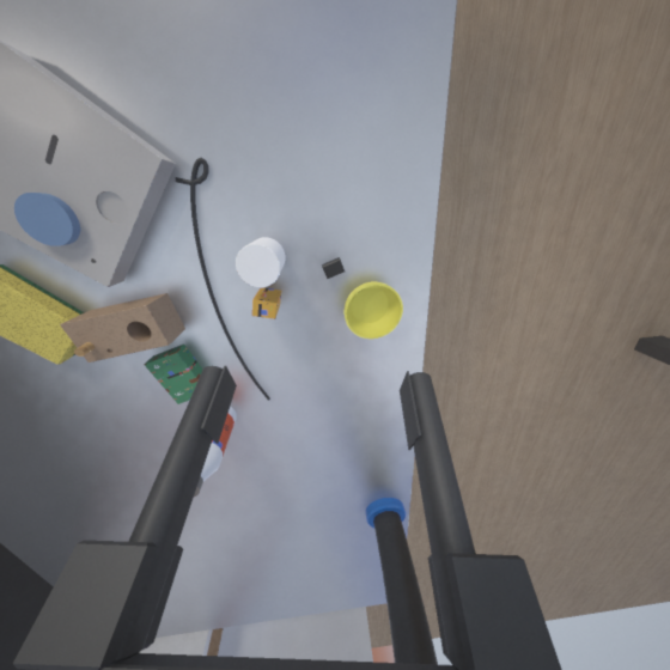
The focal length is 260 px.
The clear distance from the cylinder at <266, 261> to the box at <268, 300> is 2 centimeters.
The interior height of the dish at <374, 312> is 3 centimeters.
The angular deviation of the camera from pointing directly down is 26°.
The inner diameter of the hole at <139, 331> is 3 centimeters.
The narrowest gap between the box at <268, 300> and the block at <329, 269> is 6 centimeters.
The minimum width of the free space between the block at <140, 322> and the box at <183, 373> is 2 centimeters.
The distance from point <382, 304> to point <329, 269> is 9 centimeters.
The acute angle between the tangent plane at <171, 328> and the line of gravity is 0°.
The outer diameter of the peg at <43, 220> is 5 centimeters.
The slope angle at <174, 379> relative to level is 0°.
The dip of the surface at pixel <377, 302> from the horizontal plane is 0°.
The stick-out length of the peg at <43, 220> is 1 centimeter.
